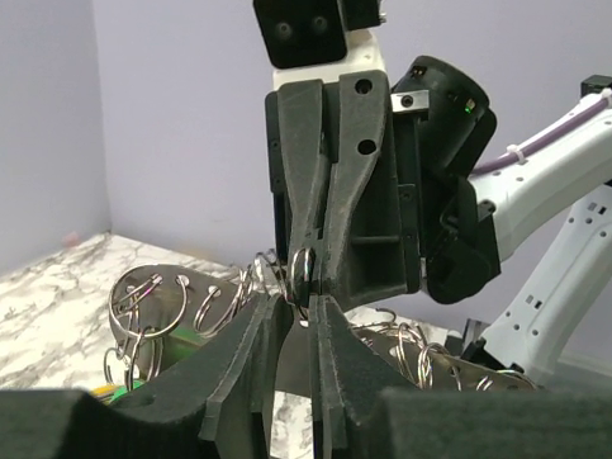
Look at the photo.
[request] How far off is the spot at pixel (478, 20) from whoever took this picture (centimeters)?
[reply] 66.4 cm or so.
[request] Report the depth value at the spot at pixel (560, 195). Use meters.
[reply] The spot at pixel (560, 195) sits about 0.378 m away.
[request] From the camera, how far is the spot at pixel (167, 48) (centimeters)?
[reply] 86.7 cm or so.
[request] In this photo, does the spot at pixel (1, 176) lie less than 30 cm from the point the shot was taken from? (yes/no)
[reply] No.
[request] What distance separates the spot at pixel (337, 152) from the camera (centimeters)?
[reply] About 21.0 cm.
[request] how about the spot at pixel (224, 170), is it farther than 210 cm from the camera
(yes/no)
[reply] No.
